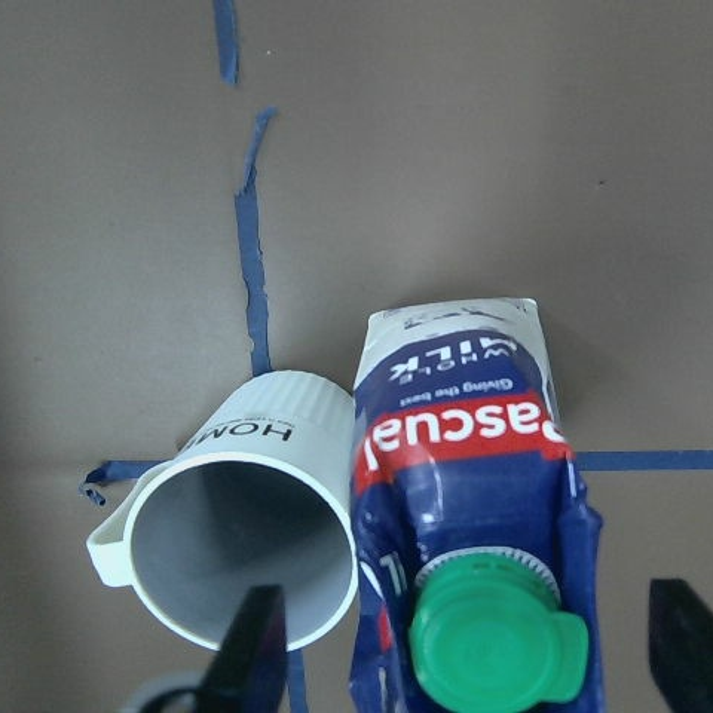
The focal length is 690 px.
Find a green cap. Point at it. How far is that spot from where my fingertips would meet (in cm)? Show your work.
Where the fingertips would meet: at (464, 606), depth ≈ 16.0 cm
Green cap: at (493, 645), depth ≈ 13.6 cm
Forward = object depth - fingertip depth = 13.6 - 16.0 = -2.4 cm
Right of the fingertips ≈ 0.4 cm
Down from the fingertips ≈ -0.1 cm
Distance = √(forward² + right² + down²) = √((-2.4)² + 0.4² + (-0.1)²) = 2.4 cm
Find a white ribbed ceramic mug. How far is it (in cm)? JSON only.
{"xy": [242, 511], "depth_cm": 31.2}
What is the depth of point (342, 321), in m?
0.307
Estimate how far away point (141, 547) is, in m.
0.242
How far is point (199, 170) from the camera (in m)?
0.289
